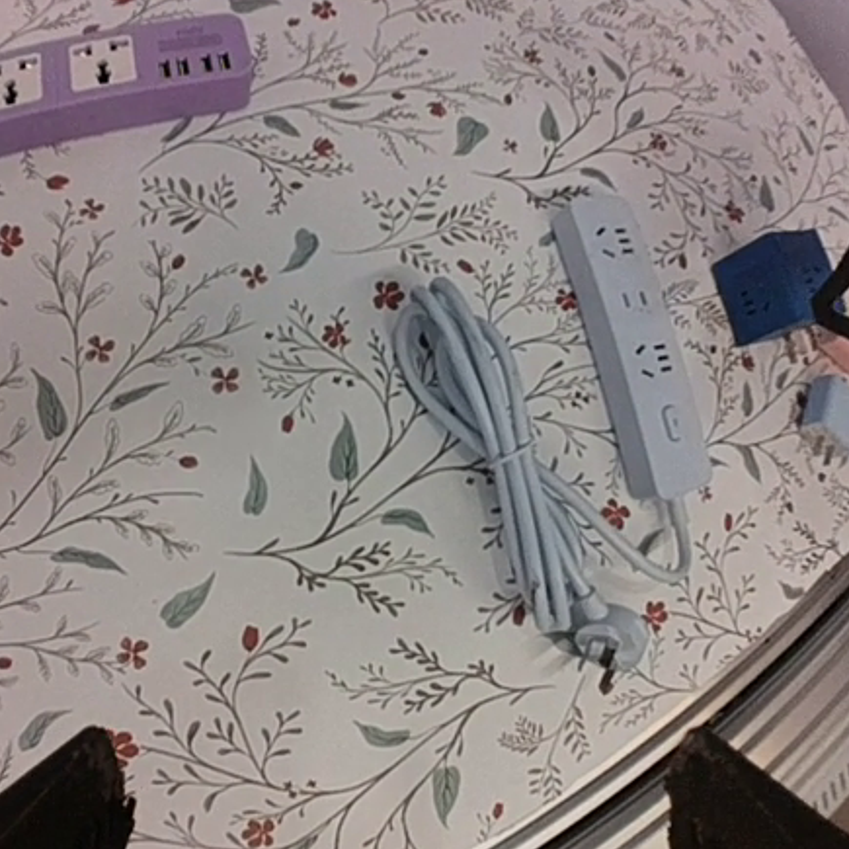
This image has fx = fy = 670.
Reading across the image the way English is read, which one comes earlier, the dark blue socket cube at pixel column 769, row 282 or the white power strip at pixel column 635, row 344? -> The white power strip
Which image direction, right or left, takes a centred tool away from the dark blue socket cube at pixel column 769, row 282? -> Left
